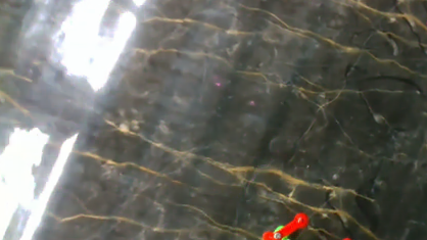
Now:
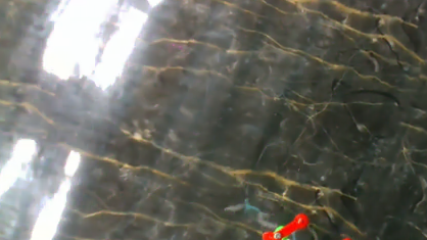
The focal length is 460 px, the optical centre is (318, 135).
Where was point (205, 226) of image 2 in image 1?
[200, 232]
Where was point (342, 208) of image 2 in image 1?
[357, 212]
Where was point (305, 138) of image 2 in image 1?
[316, 130]
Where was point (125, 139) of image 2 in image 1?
[109, 131]
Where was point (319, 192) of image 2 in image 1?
[331, 192]
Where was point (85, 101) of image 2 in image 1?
[65, 88]
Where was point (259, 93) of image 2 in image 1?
[263, 79]
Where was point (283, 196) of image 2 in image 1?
[289, 197]
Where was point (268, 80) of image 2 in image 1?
[273, 64]
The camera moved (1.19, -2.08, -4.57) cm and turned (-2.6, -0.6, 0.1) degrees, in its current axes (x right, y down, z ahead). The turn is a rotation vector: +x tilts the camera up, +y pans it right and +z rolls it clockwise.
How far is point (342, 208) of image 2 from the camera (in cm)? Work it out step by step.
In image 1: (357, 212)
Lens distortion: small
Without the rotation = (357, 212) rotated by (2.6, 0.6, -0.1) degrees = (362, 191)
Shift in x = 362 − 342 = 20 px
Pixels from centre = 362 − 318 = 44 px
Depth = (focal length × move right − pixels from centre × move ahead) ÷ shift = (460 × 1.19 − 44 × (-4.57)) ÷ 20 = (547.4 − (-201.08)) ÷ 20 = 748.48 ÷ 20 = 37.4 cm
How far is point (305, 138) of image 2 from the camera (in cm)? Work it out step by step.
In image 1: (316, 130)
Lens distortion: small
Without the rotation = (316, 130) rotated by (2.6, 0.6, -0.1) degrees = (321, 109)
Shift in y = 109 − 138 = -29 px
Pixels from centre = 109 − 135 = -26 px
Depth = (focal length × move down − pixels from centre × move ahead) ÷ shift = (460 × (-2.08) − (-26) × (-4.57)) ÷ (-29) = (-956.8 − 118.82) ÷ (-29) = -1075.62 ÷ (-29) = 37.1 cm
